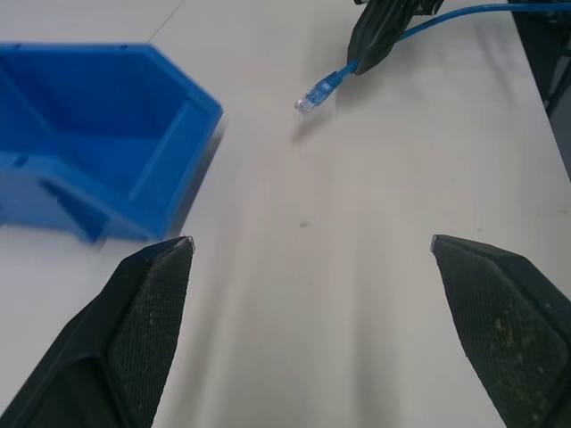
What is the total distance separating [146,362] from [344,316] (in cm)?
14.9

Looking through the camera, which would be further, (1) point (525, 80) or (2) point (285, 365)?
(1) point (525, 80)

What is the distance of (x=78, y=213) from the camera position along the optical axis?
8.38 inches

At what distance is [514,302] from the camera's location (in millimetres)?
67

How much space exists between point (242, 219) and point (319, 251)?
0.060 meters

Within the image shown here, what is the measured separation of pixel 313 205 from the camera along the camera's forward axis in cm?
25.2

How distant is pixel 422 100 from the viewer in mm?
308

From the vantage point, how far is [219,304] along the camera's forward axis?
21.2 cm

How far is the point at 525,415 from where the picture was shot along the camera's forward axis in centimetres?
6.5

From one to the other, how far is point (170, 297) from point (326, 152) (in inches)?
8.62

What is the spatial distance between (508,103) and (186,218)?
288 millimetres

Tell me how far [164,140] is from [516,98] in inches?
11.78

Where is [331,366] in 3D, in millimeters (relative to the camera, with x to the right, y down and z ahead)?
(24, 80, 186)

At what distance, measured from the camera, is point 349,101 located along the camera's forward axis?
0.312 metres

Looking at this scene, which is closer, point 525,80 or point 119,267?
point 119,267

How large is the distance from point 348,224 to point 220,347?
0.112 meters

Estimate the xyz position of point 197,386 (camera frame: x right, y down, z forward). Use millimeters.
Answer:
(-47, 91, 186)

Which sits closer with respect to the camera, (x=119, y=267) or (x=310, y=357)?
(x=119, y=267)

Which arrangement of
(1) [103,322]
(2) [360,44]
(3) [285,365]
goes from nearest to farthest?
1. (1) [103,322]
2. (3) [285,365]
3. (2) [360,44]

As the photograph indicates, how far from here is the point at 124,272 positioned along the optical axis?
7.4 cm

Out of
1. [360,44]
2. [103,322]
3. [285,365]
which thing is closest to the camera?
[103,322]

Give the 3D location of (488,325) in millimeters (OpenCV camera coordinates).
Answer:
(44, 24, 75)

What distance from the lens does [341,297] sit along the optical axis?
0.682 feet
